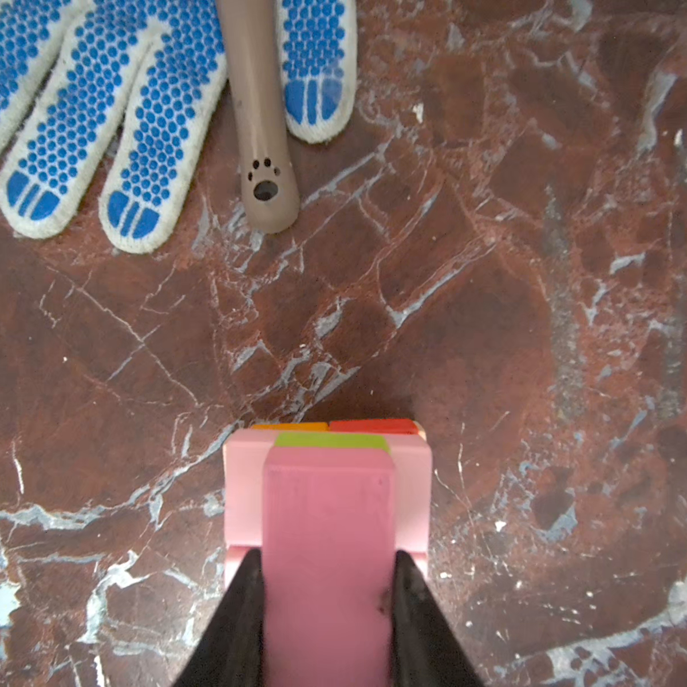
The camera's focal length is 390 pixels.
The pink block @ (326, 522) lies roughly 19 millimetres from the fingertips.
